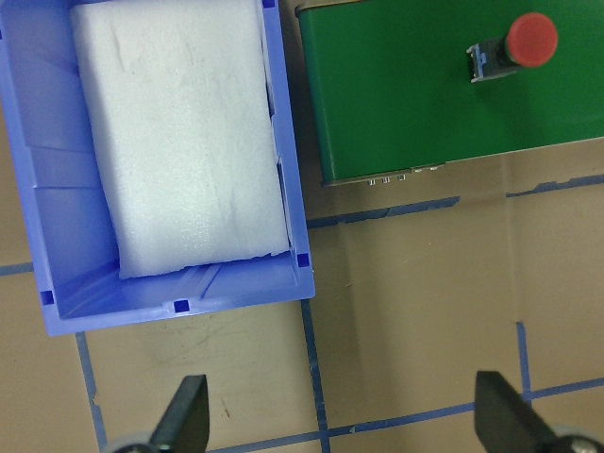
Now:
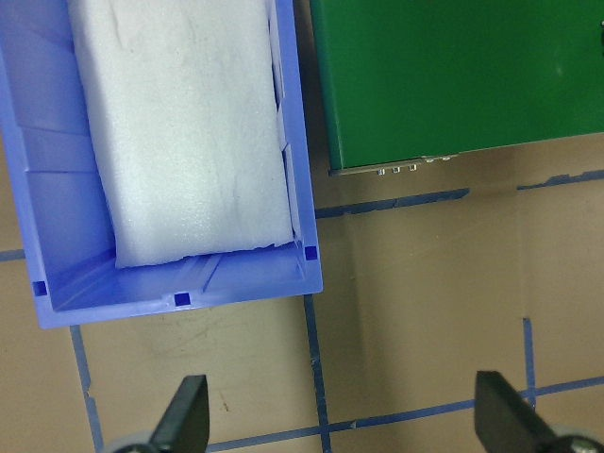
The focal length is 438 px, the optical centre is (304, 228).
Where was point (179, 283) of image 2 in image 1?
[179, 291]
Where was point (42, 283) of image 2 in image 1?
[50, 292]
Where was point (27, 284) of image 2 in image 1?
[35, 294]
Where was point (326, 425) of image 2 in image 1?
[325, 430]
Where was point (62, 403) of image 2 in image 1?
[69, 411]
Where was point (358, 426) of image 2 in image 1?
[357, 430]
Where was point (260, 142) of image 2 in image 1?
[256, 155]
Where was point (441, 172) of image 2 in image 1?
[431, 181]
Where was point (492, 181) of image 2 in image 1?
[481, 189]
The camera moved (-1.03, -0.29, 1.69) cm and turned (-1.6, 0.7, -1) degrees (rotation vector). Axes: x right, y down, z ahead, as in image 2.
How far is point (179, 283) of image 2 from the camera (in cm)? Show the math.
In image 1: (179, 291)
Lens distortion: small
With the camera's turn undone = (179, 291) rotated by (1.6, -0.7, 1) degrees = (173, 277)
Disparity in x = 173 - 179 = -6 px, too small to triangulate
Depth ≈ 34.2 cm
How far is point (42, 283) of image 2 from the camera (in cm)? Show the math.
In image 1: (50, 292)
Lens distortion: small
With the camera's turn undone = (50, 292) rotated by (1.6, -0.7, 1) degrees = (43, 275)
Disparity in y = 275 - 283 = -8 px, too small to triangulate
Depth ≈ 30.3 cm
